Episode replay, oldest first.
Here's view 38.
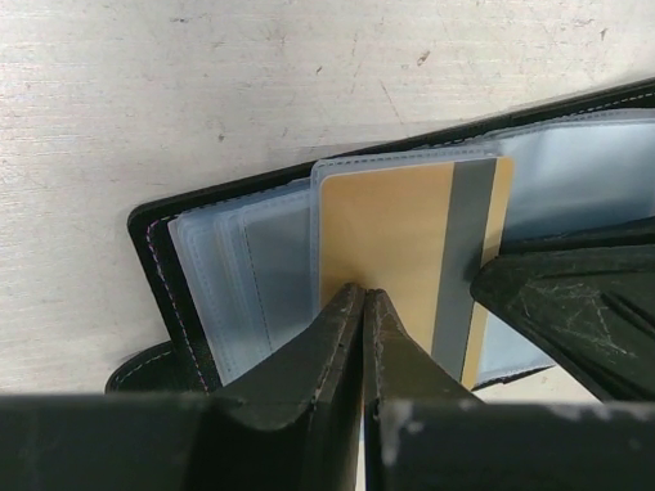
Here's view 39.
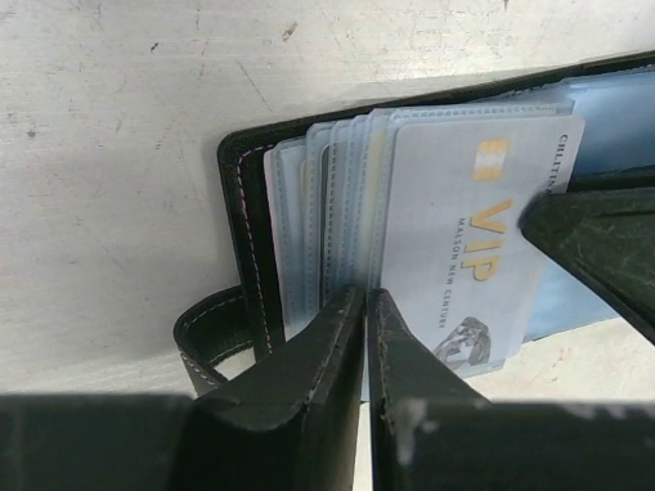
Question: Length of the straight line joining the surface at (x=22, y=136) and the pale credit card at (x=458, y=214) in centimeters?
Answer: about 9.8cm

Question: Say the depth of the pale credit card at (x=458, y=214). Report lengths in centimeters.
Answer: about 14.4cm

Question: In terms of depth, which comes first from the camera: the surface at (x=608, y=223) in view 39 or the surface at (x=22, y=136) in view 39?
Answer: the surface at (x=22, y=136) in view 39

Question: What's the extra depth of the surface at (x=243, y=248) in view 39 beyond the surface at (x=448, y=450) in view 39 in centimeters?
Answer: about 10.4cm

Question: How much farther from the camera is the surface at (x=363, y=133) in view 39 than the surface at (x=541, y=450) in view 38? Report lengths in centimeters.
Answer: 9.5cm

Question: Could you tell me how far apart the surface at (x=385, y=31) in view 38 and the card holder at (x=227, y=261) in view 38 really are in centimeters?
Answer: about 6.7cm

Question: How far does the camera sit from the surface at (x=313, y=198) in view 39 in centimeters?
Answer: about 13.0cm

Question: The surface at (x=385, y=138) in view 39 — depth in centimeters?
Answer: about 12.7cm

